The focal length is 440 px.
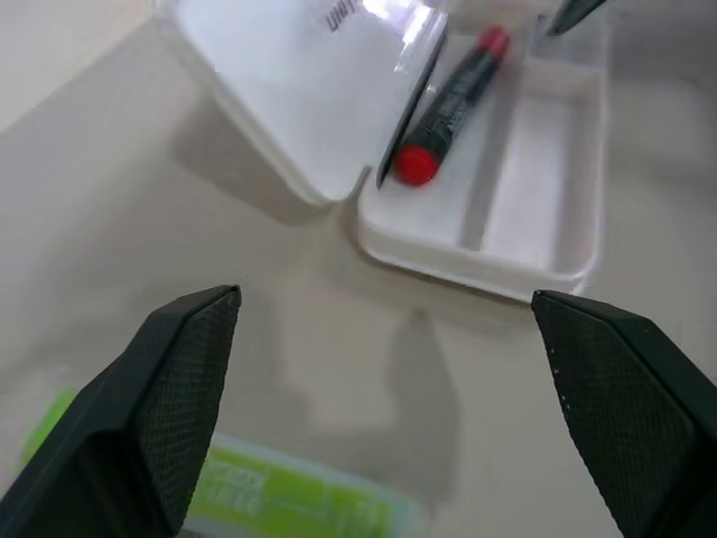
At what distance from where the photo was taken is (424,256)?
15.8 centimetres

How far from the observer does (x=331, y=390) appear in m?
0.140

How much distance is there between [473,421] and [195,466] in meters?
0.085

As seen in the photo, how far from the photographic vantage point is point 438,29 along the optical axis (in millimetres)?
244

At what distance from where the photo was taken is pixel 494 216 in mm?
178

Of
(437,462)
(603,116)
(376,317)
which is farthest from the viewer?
(603,116)

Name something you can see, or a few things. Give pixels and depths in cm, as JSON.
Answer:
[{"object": "green marker", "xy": [292, 493], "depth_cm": 12.0}]

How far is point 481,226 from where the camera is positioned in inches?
6.93

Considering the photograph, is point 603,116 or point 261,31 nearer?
point 261,31

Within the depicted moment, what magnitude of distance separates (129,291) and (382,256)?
0.096 metres

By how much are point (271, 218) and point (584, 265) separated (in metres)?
0.120

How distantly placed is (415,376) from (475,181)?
93 millimetres

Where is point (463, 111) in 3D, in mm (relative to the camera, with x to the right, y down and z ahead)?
(48, -74, 203)

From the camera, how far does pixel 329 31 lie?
18.5 centimetres

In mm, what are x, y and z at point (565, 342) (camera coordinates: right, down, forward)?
(42, 15, 89)

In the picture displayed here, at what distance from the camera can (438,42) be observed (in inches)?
9.47

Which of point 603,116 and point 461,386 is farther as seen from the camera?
point 603,116

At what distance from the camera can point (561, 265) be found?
0.541 feet
